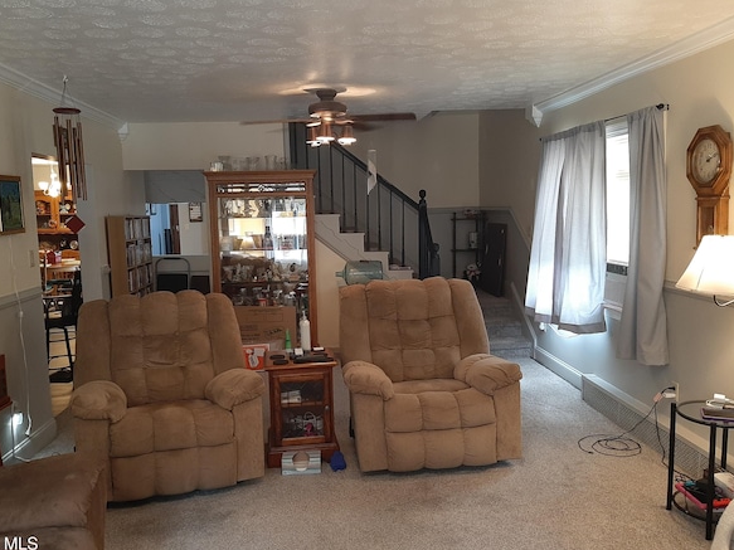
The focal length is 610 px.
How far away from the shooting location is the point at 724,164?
3.24 metres

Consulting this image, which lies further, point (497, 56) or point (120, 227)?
point (120, 227)

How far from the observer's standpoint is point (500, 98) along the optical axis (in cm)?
528

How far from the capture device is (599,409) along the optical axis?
15.1ft

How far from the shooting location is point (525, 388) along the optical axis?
521cm

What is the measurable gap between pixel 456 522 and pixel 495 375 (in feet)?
2.91

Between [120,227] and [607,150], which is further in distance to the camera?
[120,227]

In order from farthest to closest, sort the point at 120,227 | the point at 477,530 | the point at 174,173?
the point at 174,173 → the point at 120,227 → the point at 477,530

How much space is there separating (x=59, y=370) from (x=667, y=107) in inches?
226

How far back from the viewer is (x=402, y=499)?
3.27 metres

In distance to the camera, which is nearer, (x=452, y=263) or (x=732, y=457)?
(x=732, y=457)

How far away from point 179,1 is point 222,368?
207cm

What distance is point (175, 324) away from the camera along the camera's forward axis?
12.2 feet

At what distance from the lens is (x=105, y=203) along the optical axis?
5.61 metres

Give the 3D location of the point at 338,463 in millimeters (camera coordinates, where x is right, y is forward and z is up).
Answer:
(-172, 3627, -1114)

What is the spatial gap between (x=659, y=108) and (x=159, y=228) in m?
6.50

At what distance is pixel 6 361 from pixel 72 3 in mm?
2232

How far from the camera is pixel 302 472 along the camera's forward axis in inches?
141

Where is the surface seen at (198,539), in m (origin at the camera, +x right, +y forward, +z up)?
(-0.80, 2.90, -1.25)

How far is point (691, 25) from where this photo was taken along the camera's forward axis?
3.20m

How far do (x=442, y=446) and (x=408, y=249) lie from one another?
447 cm

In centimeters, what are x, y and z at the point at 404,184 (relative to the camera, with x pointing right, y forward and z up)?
(48, 775, 115)

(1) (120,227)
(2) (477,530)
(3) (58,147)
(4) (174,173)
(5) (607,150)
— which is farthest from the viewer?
(4) (174,173)
